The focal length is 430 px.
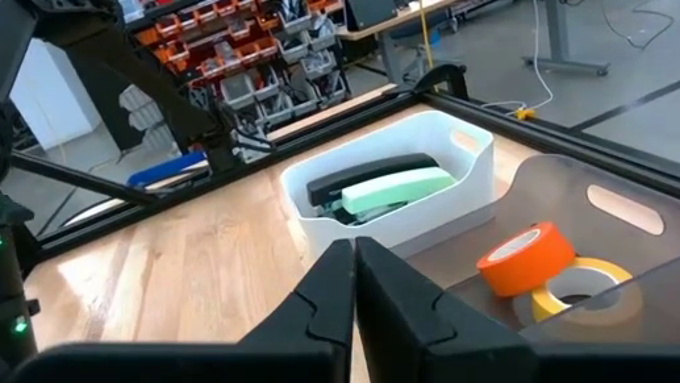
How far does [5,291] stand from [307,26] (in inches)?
88.68

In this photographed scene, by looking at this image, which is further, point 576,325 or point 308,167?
point 308,167

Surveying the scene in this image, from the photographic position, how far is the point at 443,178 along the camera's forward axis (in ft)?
1.48

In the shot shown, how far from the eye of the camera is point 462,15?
16.424 ft

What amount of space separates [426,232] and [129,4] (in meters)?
2.91

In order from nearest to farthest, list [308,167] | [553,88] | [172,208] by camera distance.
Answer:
[308,167] → [172,208] → [553,88]

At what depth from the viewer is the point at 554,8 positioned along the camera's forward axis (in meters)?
2.93

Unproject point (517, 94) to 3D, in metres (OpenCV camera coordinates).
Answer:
(1.189, -0.656, 2.936)

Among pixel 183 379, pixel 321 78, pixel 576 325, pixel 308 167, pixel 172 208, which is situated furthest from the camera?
pixel 321 78

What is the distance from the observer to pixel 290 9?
7.384 ft

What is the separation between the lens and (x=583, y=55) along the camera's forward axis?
322.2cm

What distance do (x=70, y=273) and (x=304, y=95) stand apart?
6.581 ft

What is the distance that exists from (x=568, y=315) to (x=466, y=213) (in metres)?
0.20

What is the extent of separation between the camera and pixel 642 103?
7.792 feet

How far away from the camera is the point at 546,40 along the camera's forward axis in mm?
3473

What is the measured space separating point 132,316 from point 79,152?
4752 millimetres

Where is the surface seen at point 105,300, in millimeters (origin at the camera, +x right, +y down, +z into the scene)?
(-293, 137, 513)

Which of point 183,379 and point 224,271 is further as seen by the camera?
point 224,271

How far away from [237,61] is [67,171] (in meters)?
1.90

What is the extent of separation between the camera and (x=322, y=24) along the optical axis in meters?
2.32

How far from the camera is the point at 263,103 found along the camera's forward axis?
2508 mm

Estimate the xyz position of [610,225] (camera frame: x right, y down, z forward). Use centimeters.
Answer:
(18.6, 2.3, 30.7)

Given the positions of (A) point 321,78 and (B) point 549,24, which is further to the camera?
(B) point 549,24
